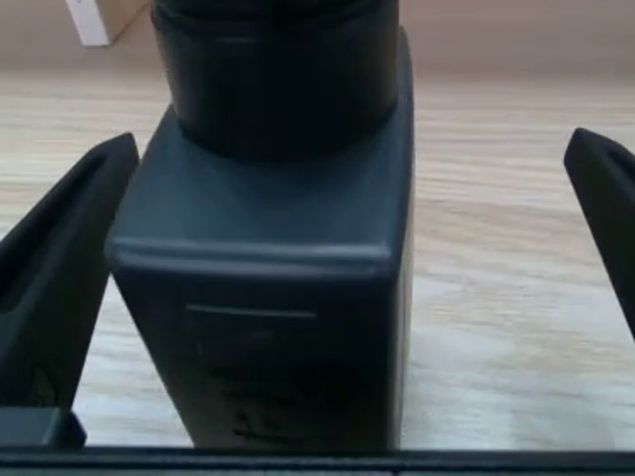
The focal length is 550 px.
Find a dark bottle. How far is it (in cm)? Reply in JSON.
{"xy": [259, 240], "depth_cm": 6.1}
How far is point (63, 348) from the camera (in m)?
0.085
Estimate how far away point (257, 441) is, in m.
0.084
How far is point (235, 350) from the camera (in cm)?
6.9
